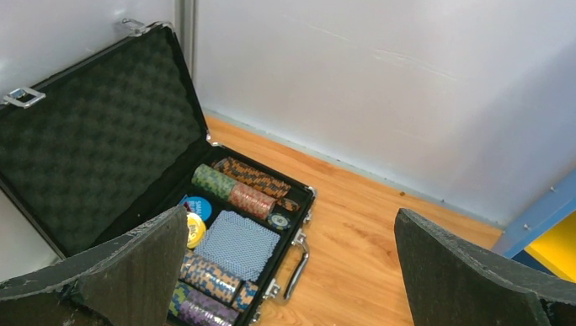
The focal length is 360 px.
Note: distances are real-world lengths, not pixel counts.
The distance of the spot at (132, 85) from the spot at (38, 142) is about 15 centimeters.
Depth-wise, of the spot at (173, 166) and the spot at (126, 244), the nearer is the spot at (126, 244).
Looking through the camera, the spot at (132, 85) is about 50 centimeters away.
The camera is separated from the spot at (48, 248) by 52 centimeters.
The spot at (434, 6) appears at a camera distance of 52 centimeters.
The spot at (323, 50) lies at a distance from the spot at (173, 166) of about 31 centimeters.
Between the spot at (38, 142) and the spot at (323, 50), the one lying at greater depth is the spot at (323, 50).
